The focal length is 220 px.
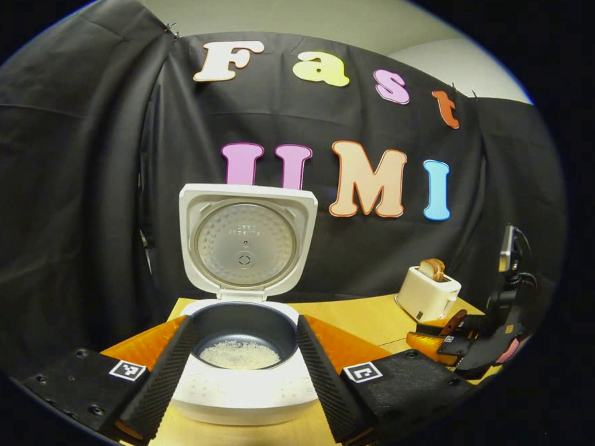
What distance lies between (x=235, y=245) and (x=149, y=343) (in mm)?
291

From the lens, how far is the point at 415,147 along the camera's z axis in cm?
74.9

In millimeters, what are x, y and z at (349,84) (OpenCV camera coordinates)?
(251, -616, 676)

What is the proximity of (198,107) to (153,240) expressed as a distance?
58.8 cm

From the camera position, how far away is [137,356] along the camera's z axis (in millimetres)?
62

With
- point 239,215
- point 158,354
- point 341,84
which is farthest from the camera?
point 341,84

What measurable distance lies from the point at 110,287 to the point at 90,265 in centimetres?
11.9

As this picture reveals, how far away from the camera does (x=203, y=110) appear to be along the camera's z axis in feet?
2.105

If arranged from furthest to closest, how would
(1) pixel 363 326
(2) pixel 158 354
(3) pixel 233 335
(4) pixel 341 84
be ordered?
(4) pixel 341 84
(1) pixel 363 326
(3) pixel 233 335
(2) pixel 158 354

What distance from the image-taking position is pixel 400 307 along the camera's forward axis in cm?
66.7

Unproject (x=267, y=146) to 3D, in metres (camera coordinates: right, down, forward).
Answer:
(-0.092, -0.301, 0.696)

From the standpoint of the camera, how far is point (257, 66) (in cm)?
62.4

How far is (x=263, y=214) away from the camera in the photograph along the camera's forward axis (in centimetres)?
34.8

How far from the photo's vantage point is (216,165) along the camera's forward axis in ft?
2.275

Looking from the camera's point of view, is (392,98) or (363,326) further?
(392,98)

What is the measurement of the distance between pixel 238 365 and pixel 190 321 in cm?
30.1

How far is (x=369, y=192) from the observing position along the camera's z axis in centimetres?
74.9

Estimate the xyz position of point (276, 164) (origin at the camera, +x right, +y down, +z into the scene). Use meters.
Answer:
(-0.066, -0.228, 0.711)

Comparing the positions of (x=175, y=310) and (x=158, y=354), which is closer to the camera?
(x=158, y=354)

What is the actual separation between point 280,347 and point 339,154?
0.667 metres

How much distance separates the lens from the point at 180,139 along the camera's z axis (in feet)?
1.982

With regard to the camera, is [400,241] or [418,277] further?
[400,241]

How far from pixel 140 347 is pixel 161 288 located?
722mm
